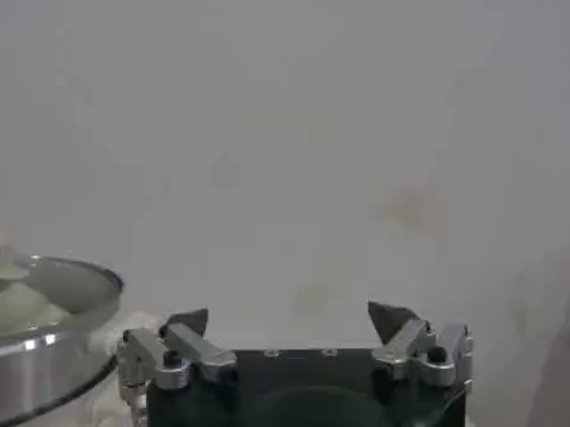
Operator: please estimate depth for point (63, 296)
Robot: 502 mm
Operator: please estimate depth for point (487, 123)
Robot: 714 mm
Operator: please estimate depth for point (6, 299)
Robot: 468 mm
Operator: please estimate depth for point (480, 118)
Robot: 713 mm
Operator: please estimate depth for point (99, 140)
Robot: 729 mm
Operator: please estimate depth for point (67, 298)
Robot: 499 mm
